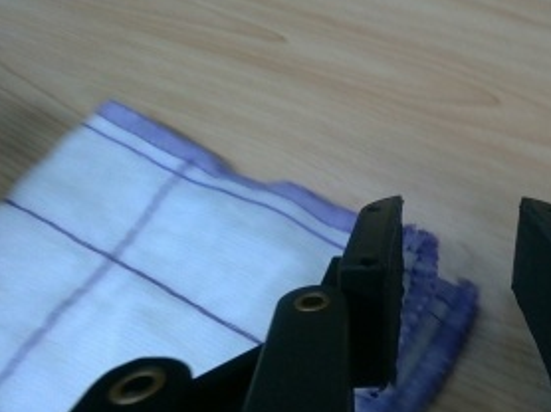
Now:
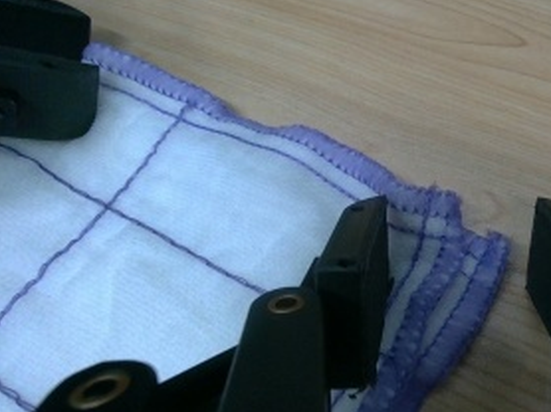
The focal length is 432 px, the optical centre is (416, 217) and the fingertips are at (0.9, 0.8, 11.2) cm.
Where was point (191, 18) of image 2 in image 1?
[196, 79]
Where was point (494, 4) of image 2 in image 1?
[472, 66]
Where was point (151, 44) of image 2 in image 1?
[159, 104]
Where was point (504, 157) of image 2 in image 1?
[477, 210]
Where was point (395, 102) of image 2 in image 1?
[379, 158]
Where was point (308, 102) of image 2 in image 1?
[300, 158]
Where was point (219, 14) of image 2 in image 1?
[221, 76]
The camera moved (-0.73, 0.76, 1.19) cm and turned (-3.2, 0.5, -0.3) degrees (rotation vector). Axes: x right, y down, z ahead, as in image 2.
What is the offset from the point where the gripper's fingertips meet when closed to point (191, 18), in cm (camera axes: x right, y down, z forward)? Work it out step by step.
Match in image 1: (196, 79)
Lens distortion: small
Without the rotation = (196, 79) rotated by (3.2, -0.5, 0.3) degrees = (188, 50)
Parallax in y = 50 - 18 = 32 px
Pixels from centre = 50 - 217 = -167 px
Depth = (focal length · move down - pixels from centre · move ahead) / parallax = (432 · 0.76 - (-167) · 1.19) / 32 = (328.32 - (-198.73)) / 32 = 527.05 / 32 = 16.5 cm
Right of the camera = (x - centre x) · depth / focal length = (191 - 416) · 16.5 / 432 = -8.6 cm
Down from the camera = (y - centre y) · depth / focal length = (18 - 217) · 16.5 / 432 = -7.6 cm
From the fingertips = (right, down, depth) - fingertips = (-8.6, -7.6, 16.5) - (0.9, 0.8, 11.2) = (-9.5, -8.4, 5.3) cm
Would closing now pinch that exact spot? no
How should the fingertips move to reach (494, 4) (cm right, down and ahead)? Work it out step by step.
Match in image 1: (472, 66)
Lens distortion: small
Without the rotation = (472, 66) rotated by (3.2, -0.5, 0.3) degrees = (470, 39)
Parallax in y = 39 - 4 = 35 px
Pixels from centre = 39 - 217 = -178 px
Depth = (focal length · move down - pixels from centre · move ahead) / parallax = (432 · 0.76 - (-178) · 1.19) / 35 = (328.32 - (-211.82)) / 35 = 540.14 / 35 = 15.4 cm
Right of the camera = (x - centre x) · depth / focal length = (494 - 416) · 15.4 / 432 = 2.8 cm
Down from the camera = (y - centre y) · depth / focal length = (4 - 217) · 15.4 / 432 = -7.6 cm
From the fingertips = (right, down, depth) - fingertips = (2.8, -7.6, 15.4) - (0.9, 0.8, 11.2) = (1.9, -8.4, 4.2) cm
Would closing now pinch that exact spot? no
